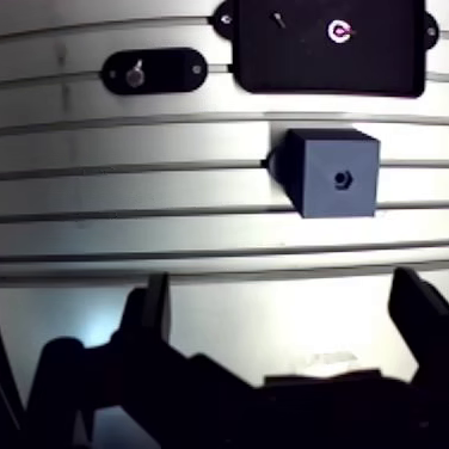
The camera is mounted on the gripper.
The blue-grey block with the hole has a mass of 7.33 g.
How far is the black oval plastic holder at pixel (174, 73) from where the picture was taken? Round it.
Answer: 43 centimetres.
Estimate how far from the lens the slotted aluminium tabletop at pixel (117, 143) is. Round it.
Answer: 46 centimetres.
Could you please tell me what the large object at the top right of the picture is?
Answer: A black rectangular tray
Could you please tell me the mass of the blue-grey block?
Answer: The blue-grey block has a mass of 7.33 g.
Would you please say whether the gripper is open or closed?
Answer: It is open
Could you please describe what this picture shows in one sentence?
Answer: A dark gripper is seen over a slotted metal surface that holds a blue-grey block with a hole in it, a small black rounded plate and a black tray with small items in it.
